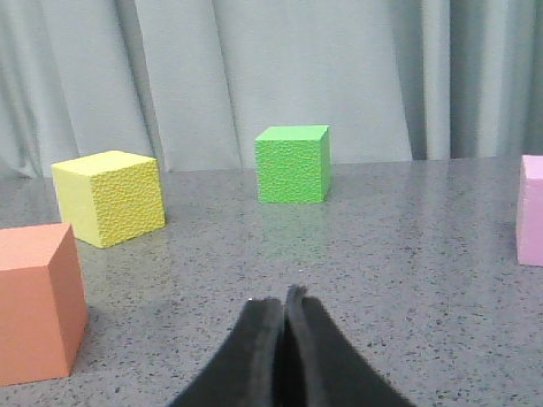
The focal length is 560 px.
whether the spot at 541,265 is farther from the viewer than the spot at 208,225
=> no
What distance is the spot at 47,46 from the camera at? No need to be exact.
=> 638 mm
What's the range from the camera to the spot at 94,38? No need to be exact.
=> 609 mm
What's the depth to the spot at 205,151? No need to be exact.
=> 647 mm
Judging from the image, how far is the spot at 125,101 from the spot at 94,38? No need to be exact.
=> 72 mm
